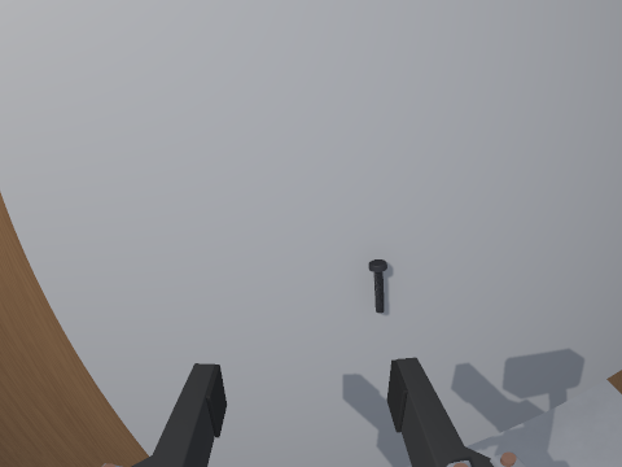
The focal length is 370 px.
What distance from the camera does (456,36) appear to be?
19.3 centimetres

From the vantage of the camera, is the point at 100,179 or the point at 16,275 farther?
the point at 16,275

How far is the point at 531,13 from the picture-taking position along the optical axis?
0.613 ft

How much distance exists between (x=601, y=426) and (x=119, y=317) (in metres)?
0.776

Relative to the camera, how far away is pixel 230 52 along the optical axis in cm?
19.2

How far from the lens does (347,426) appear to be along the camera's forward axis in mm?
276

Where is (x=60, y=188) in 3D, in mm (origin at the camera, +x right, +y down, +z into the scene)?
(-167, -30, 209)

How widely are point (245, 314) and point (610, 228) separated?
0.291 m

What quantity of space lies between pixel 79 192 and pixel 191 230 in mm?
82

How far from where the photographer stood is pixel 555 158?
0.712 feet

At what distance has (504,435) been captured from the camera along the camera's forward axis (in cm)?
57.2

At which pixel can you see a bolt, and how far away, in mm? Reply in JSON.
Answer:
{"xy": [379, 282], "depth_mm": 228}

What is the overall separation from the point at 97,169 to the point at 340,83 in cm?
15.7

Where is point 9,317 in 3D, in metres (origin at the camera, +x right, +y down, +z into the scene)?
(-1.094, 0.305, 1.029)

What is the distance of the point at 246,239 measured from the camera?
0.225 m

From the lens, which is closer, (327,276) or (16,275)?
(327,276)

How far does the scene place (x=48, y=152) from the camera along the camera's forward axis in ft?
0.662

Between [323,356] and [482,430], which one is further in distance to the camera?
[482,430]
